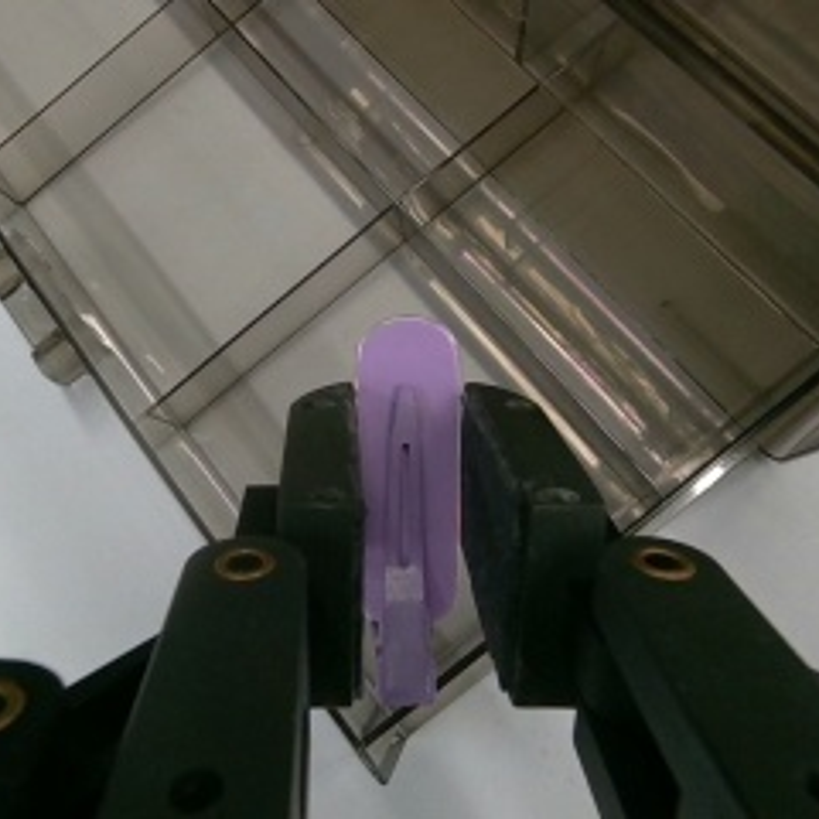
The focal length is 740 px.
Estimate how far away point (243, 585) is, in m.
0.068
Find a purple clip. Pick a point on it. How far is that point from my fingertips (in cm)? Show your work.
Where the fingertips would meet: at (408, 452), depth: about 11.2 cm
Purple clip: at (407, 366), depth: about 9.1 cm
Ahead = object depth - fingertip depth = 9.1 - 11.2 = -2.1 cm
Right of the fingertips: about -0.2 cm
Down from the fingertips: about -1.2 cm
Total distance = sqrt(ahead^2 + right^2 + down^2) = sqrt((-2.1)^2 + (-0.2)^2 + (-1.2)^2) = 2.4 cm
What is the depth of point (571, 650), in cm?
7.6
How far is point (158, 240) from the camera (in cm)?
17.1
